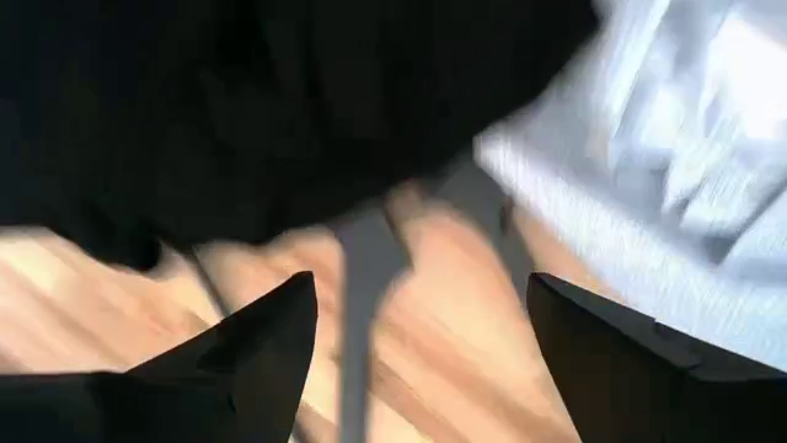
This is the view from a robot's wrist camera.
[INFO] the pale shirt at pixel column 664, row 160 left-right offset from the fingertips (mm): right by 114
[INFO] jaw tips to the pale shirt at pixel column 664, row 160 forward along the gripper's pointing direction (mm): 83
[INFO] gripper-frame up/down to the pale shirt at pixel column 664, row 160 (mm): up by 19
